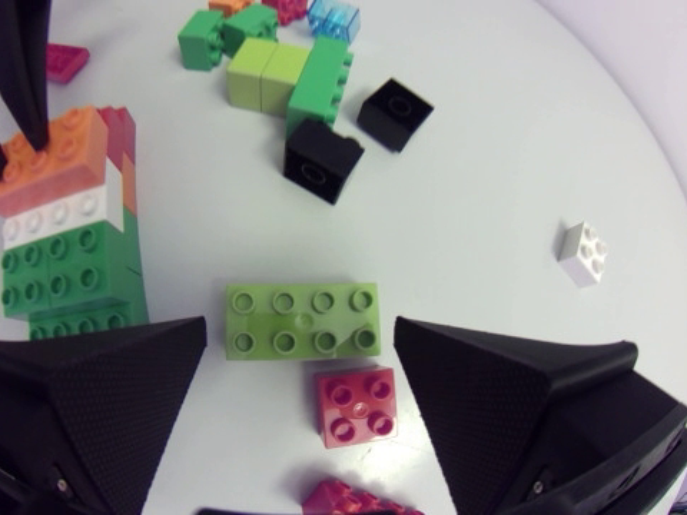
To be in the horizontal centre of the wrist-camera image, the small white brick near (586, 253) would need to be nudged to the left.
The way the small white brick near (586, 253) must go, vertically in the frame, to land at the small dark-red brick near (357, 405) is down.
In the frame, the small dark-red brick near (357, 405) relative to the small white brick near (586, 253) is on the left.
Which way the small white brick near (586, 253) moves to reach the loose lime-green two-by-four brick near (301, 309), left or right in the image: left.
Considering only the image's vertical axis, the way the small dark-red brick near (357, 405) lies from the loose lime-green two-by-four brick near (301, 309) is down.
